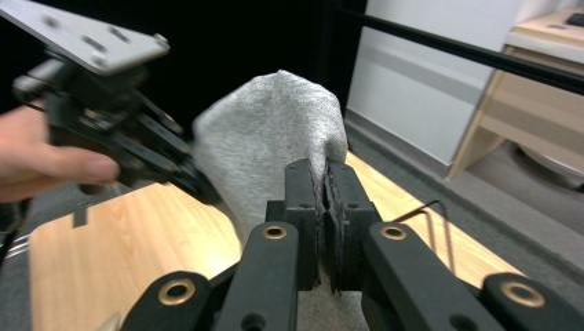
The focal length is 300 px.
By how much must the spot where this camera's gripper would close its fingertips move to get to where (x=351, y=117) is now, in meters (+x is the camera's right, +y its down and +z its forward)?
(0.373, -0.305, 1.778)

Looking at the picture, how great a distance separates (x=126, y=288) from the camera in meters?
0.415

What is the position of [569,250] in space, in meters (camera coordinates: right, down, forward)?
(1.119, 0.342, 1.198)

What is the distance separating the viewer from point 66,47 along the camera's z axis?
167 mm

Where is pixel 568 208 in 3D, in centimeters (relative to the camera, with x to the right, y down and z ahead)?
(127.7, 20.2, 137.2)

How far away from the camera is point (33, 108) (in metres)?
0.209

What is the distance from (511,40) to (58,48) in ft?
4.545

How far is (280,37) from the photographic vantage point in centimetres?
152.6

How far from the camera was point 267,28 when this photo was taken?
1.457 metres

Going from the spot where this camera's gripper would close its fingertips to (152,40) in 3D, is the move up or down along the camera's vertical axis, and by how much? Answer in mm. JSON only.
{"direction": "up", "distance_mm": 94}

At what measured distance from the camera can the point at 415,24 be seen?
136.6 cm

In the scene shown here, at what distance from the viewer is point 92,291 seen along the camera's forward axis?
1.348 ft

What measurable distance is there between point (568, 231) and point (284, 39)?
1558 mm

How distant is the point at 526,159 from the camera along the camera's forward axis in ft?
5.463

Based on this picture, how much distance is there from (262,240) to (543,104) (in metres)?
1.440

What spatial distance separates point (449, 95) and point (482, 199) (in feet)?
1.696

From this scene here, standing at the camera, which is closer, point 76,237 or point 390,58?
point 76,237

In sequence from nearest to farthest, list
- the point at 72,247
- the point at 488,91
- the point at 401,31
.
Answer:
the point at 72,247 → the point at 401,31 → the point at 488,91

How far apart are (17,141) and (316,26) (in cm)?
145.4

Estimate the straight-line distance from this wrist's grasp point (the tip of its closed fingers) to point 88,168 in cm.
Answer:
17.3

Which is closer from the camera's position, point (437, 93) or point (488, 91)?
point (488, 91)

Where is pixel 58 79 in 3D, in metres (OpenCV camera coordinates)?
(-0.151, -0.056, 0.193)

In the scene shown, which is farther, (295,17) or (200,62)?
(295,17)

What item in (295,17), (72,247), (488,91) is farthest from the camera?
(295,17)

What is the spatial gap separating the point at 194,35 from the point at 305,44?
0.611 m

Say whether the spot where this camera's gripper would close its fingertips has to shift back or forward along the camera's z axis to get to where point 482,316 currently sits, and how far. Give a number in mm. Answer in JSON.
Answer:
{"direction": "back", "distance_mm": 66}

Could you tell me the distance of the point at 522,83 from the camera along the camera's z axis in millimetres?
1147
